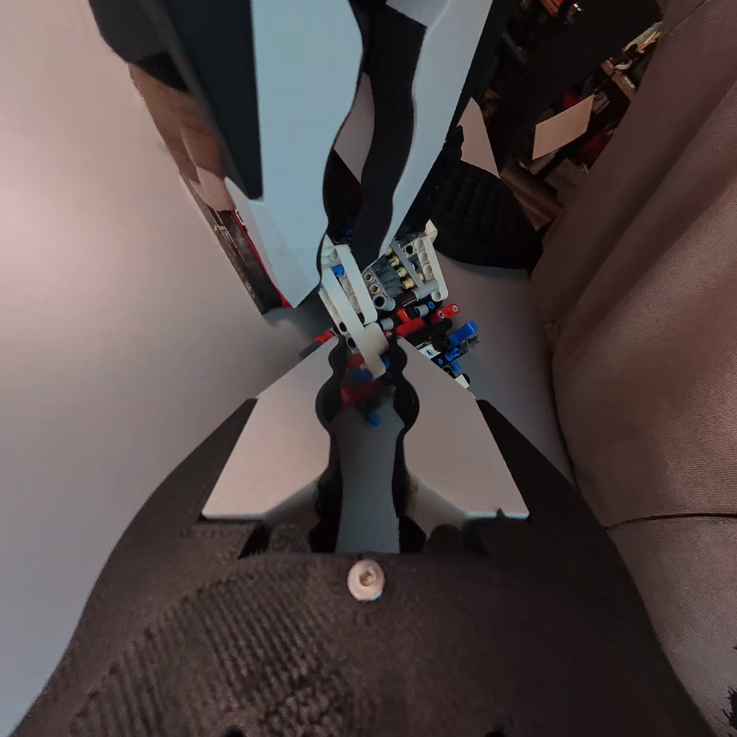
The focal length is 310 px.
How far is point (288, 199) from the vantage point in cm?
8.0

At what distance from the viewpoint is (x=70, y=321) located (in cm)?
12.0

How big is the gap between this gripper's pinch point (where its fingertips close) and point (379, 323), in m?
0.012

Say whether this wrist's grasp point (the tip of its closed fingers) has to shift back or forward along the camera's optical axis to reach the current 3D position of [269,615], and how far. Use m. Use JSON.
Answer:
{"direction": "back", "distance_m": 0.107}

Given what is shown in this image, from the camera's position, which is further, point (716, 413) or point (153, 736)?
point (716, 413)

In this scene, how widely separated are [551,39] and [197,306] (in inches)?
55.51

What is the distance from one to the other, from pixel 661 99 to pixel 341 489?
1.061 ft

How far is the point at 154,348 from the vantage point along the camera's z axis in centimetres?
13.0

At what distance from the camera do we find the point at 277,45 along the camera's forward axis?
0.054 m

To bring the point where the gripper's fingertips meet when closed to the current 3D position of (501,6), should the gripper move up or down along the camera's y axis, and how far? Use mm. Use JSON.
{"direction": "up", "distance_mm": 82}

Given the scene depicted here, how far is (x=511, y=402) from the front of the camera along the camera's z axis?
23.4cm

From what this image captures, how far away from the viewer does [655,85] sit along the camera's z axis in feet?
0.695

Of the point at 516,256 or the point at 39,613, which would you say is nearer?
the point at 39,613

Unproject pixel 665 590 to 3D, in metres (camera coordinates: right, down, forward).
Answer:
(0.174, 0.130, 0.181)

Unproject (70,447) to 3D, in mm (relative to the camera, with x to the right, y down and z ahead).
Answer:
(-101, 27, 105)

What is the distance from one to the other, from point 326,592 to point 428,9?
123 mm

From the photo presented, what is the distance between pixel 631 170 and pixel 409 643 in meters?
0.318

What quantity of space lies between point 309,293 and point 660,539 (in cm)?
24.3

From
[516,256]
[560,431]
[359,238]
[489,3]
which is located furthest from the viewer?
[516,256]

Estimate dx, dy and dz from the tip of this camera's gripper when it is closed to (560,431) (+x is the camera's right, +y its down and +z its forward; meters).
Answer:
(0.155, 0.066, 0.098)

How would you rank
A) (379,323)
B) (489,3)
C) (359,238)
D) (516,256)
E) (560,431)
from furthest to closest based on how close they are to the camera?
1. (516,256)
2. (560,431)
3. (379,323)
4. (359,238)
5. (489,3)

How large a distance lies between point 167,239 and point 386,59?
12.7cm

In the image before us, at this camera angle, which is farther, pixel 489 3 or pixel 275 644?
pixel 489 3

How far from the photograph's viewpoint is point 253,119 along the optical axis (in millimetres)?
60

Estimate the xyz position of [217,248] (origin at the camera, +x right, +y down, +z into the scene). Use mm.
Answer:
(-80, -64, 164)

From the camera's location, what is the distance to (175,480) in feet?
0.229

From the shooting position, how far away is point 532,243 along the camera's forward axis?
0.331 m
